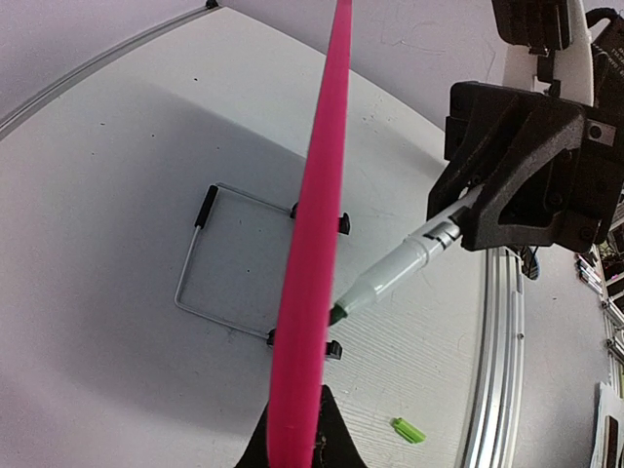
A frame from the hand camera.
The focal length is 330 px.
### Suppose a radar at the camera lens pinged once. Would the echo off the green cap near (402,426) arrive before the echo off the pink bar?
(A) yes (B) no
B

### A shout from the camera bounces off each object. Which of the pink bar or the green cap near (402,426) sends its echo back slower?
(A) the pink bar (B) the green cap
B

